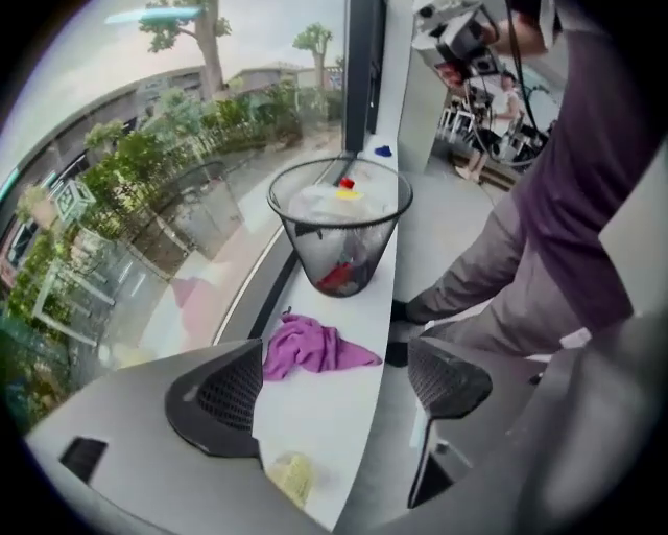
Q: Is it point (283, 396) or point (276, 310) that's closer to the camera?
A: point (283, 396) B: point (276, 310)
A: A
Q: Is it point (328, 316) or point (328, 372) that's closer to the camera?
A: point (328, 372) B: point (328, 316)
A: A
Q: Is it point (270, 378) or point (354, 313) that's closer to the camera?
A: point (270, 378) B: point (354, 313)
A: A
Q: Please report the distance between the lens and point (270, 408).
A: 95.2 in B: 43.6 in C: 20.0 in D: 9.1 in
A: D
